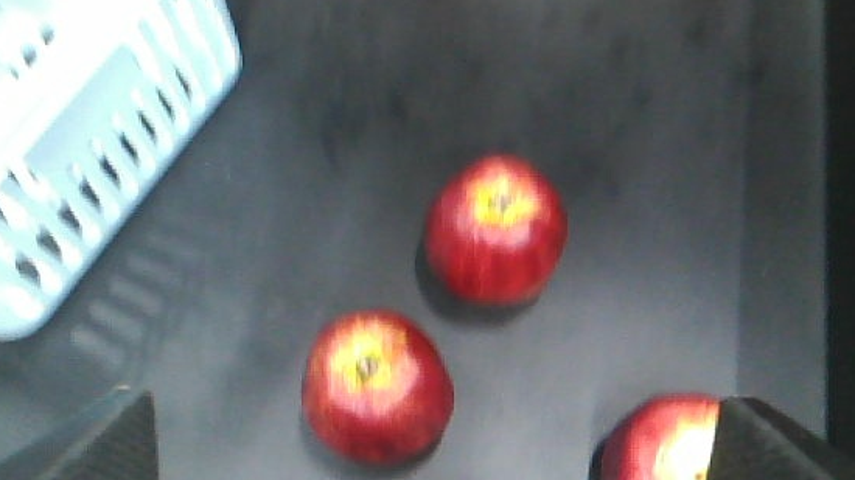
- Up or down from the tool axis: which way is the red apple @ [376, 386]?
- Down.
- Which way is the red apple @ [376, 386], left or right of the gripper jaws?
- Left.
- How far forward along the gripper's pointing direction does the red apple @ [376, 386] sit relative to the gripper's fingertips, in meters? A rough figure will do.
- About 0.19 m.
